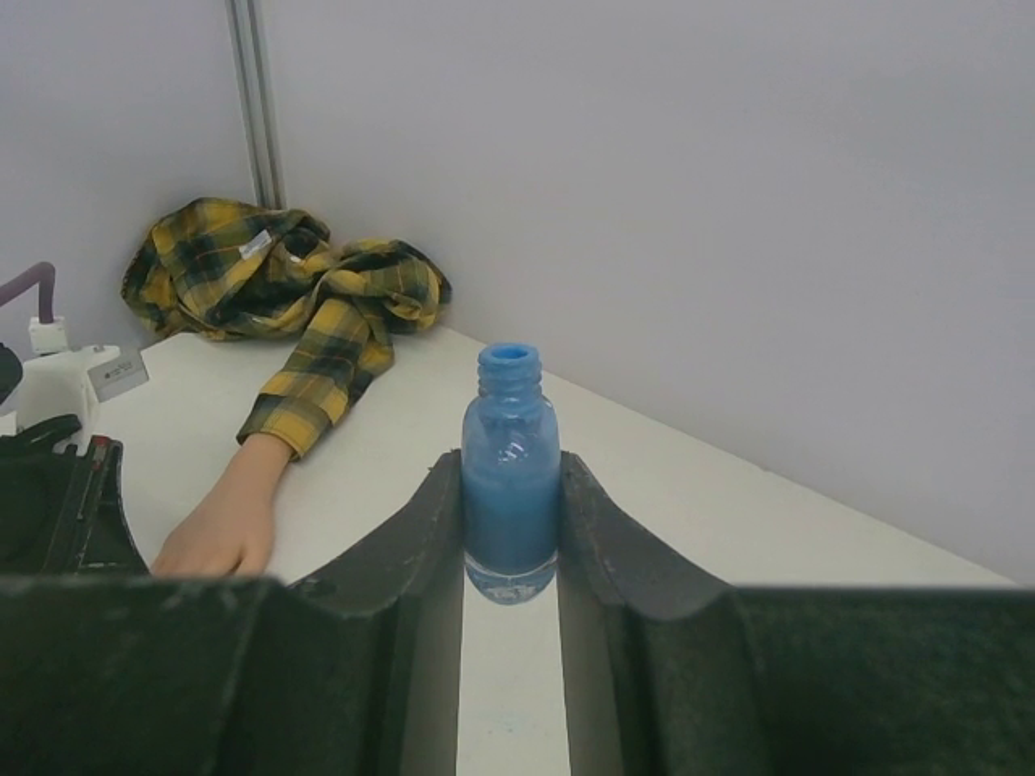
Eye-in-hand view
Which edge of the photo, right or left, is the plaid shirt at <223, 270> farther from?
Answer: Right
After exchanging the positions of the small blue bottle at <511, 440> and the plaid sleeve at <385, 290>, would the camera see the plaid sleeve at <385, 290> as the nearer of the two?
Answer: Yes
